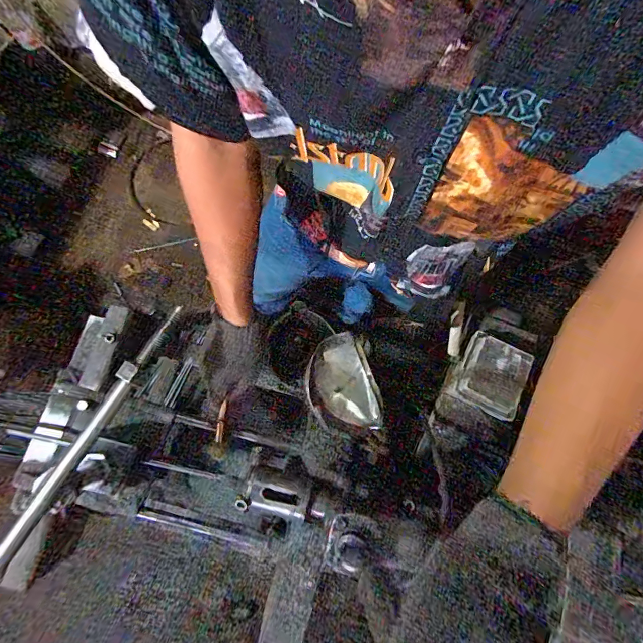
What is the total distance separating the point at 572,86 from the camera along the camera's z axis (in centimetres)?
17.9

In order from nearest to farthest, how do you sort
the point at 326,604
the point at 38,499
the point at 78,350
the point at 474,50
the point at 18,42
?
the point at 474,50 < the point at 38,499 < the point at 326,604 < the point at 78,350 < the point at 18,42

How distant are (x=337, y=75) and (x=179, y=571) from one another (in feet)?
2.211

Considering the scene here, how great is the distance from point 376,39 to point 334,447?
53.5cm

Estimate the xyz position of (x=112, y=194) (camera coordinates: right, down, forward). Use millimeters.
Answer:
(-770, -477, 1453)

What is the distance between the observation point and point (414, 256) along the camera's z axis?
1.523ft

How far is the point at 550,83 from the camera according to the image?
18.3cm

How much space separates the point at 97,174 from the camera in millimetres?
1444

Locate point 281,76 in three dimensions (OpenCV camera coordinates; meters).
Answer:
(-0.026, -0.165, 0.253)

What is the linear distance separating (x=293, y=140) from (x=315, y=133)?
3.0 centimetres

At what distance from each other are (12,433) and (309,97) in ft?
5.120

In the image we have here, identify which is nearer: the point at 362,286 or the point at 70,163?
the point at 362,286

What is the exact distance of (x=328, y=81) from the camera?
24.1 cm

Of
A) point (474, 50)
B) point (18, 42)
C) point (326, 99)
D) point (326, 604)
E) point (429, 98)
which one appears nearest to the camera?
point (474, 50)

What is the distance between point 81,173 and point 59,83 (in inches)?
11.79

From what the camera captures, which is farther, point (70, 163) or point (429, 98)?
point (70, 163)

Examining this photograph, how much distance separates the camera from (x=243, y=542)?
0.619 meters

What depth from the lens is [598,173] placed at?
0.748 ft

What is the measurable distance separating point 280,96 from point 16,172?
1480 millimetres

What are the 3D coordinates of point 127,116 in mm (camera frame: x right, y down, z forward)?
(-715, -763, 1431)

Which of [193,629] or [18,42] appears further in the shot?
[18,42]

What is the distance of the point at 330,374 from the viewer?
61.7 cm

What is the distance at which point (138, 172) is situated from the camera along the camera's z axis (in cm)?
147.1
